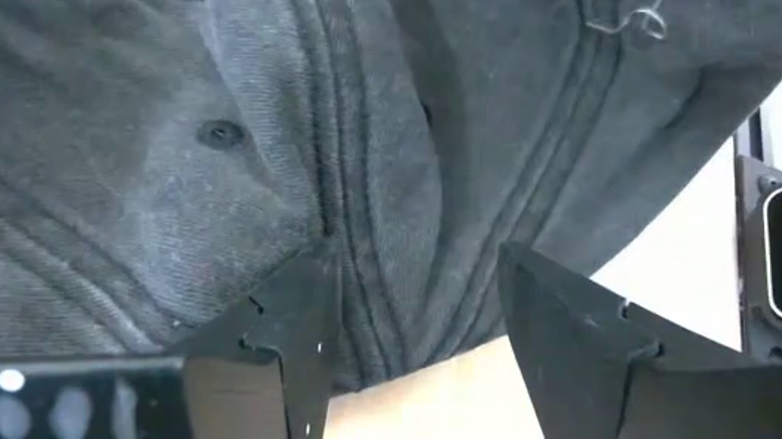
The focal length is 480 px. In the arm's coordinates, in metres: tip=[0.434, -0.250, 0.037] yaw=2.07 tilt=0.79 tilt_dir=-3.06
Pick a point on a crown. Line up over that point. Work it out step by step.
Crown: pixel (355, 202)
Spot straight below the gripper: (383, 276)
Error right in the picture: about -0.009 m
Error up in the picture: about 0.020 m
Picture right, in the arm's axes = (cos(yaw), sin(yaw)) = (cos(2.07), sin(2.07)) = (-0.479, 0.878)
Picture up, in the arm's axes = (-sin(yaw), cos(yaw)) = (-0.878, -0.479)
Move = error right * picture right + error up * picture up = -0.009 * (-0.479, 0.878) + 0.020 * (-0.878, -0.479) = (-0.013, -0.017) m
New position = tip + move = (0.434, -0.250) + (-0.013, -0.017) = (0.421, -0.267) m
Distance to move = sqrt((-0.013)^2 + (-0.017)^2) = 0.021 m
Lined up before the move (within 0.02 m)? 0.021 >= 0.02, so no
